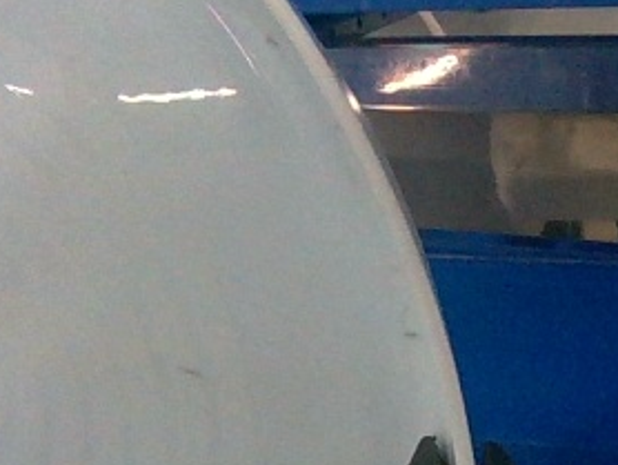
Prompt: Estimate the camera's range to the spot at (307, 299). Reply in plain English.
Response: It's about 10.0 centimeters away.

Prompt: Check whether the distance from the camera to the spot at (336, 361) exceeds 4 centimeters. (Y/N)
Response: Y

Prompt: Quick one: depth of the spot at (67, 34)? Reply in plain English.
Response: 10.7 centimeters, roughly.

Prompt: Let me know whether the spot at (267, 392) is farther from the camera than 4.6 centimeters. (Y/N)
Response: Y

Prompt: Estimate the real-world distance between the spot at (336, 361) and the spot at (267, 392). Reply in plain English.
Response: Around 1.3 centimeters.

